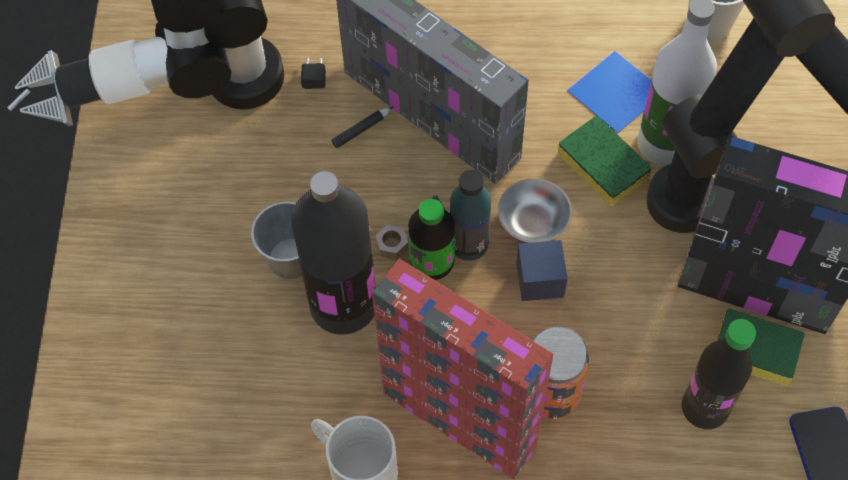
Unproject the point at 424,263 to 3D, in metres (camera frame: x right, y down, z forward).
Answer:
(0.001, 0.030, 1.710)

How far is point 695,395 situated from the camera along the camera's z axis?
5.219ft

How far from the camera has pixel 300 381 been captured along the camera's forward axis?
5.535 feet

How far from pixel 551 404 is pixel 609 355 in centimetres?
13.2

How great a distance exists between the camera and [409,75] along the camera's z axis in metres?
1.763

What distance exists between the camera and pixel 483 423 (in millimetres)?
1527

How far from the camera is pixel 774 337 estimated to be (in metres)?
1.671

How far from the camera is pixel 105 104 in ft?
6.189

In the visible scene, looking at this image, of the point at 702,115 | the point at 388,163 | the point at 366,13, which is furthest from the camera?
the point at 388,163

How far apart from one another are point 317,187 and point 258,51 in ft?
1.407

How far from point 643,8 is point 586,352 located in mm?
624

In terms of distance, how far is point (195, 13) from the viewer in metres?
1.677

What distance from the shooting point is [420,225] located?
1656 millimetres

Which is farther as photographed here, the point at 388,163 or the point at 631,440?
the point at 388,163

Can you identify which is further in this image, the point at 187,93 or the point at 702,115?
the point at 187,93

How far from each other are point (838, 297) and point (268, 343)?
0.709 metres

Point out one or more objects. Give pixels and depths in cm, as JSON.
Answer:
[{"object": "bottle", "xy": [720, 377], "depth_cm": 151.9}, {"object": "mug", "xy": [358, 449], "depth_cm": 164.0}]

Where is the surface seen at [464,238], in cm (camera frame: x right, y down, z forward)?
(5.2, -0.2, 171.0)
